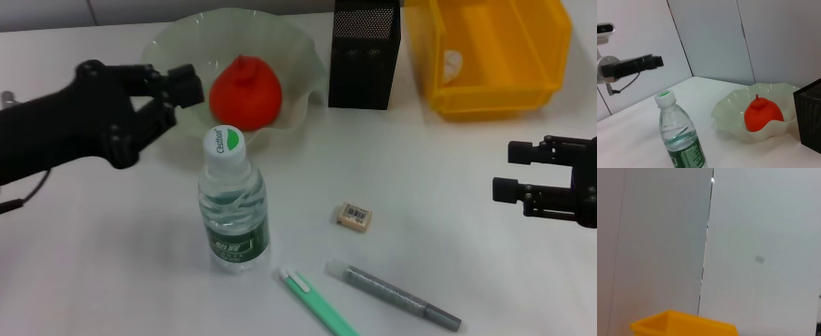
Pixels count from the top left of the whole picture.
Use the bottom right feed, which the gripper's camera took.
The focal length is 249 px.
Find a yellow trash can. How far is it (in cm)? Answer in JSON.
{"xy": [685, 326], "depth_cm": 61.2}
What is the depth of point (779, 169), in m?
0.845
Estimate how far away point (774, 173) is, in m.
0.848
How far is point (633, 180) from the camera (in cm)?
54.7
